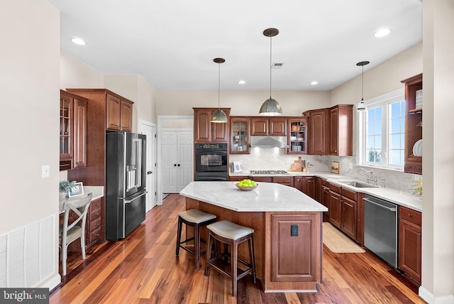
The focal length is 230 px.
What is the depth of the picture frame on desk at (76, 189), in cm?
314.5
